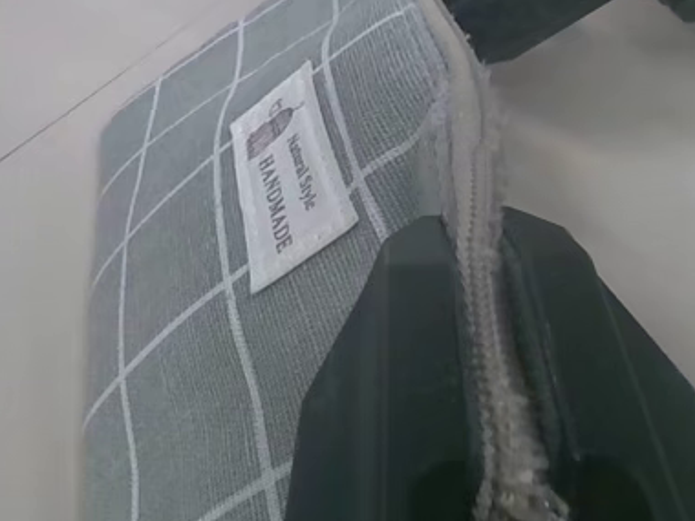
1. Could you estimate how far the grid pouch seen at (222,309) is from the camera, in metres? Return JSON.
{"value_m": 0.144}
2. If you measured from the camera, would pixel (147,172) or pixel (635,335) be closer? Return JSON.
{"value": "pixel (635,335)"}
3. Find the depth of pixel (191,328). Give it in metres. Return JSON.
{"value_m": 0.149}
